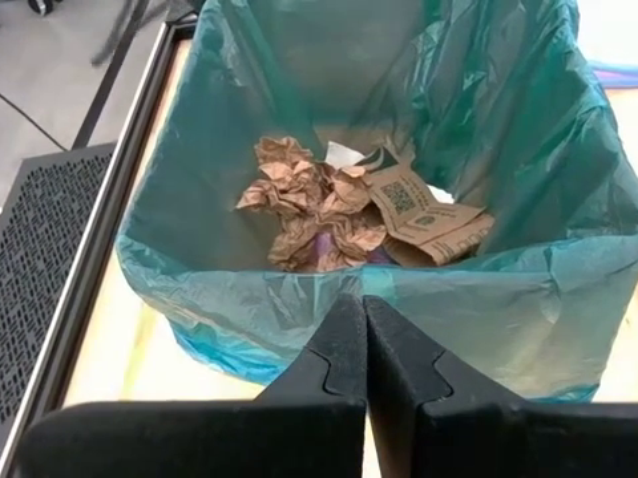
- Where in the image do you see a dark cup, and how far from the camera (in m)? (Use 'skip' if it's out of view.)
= skip
- is the point at (95, 110) nearer to camera compared to the point at (141, 363)
Return a boolean.
= false
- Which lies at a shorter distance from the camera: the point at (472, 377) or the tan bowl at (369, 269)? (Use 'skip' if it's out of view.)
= skip
- Give the pixel coordinates of any trash. (Use 'skip' if it's out of view.)
= (339, 205)
- From the point at (154, 211), how far is the point at (196, 280) in m? Round it. Just the number.
= 0.06
